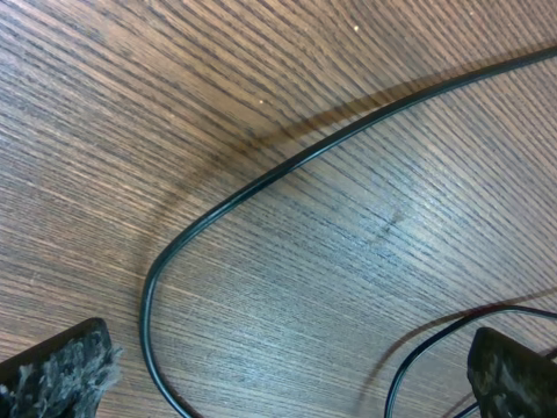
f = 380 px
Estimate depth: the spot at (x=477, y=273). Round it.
About 16 cm

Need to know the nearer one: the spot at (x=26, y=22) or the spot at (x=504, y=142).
The spot at (x=26, y=22)

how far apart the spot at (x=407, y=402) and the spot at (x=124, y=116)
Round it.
About 19 cm

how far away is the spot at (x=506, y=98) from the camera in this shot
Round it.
About 13 cm

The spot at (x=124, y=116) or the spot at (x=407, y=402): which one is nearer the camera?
The spot at (x=124, y=116)

